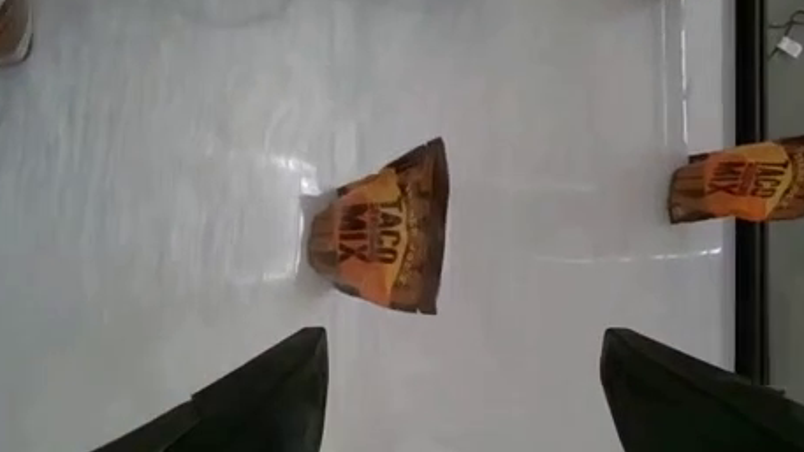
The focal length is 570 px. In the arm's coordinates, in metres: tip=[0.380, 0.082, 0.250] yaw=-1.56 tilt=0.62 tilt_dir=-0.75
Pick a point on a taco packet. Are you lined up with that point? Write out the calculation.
Taco packet: pixel (382, 227)
Where the gripper would land if lowered straight down: (249, 313)
Gap right in the image: about 0.052 m
Gap up in the image: about 0.045 m
Image right, in the arm's axes = (cos(yaw), sin(yaw)) = (cos(-1.56), sin(-1.56)) = (0.011, -1.000)
Image up, in the arm's axes = (-sin(yaw), cos(yaw)) = (1.000, 0.011)
Move = gap right * image right + gap up * image up = 0.052 * (0.011, -1.000) + 0.045 * (1.000, 0.011) = (0.046, -0.052) m
New position = tip + move = (0.380, 0.082) + (0.046, -0.052) = (0.426, 0.030) m
Distance to move = sqrt(0.046^2 + (-0.052)^2) = 0.069 m
Lined up (within 0.02 m)? 0.069 >= 0.02, so no
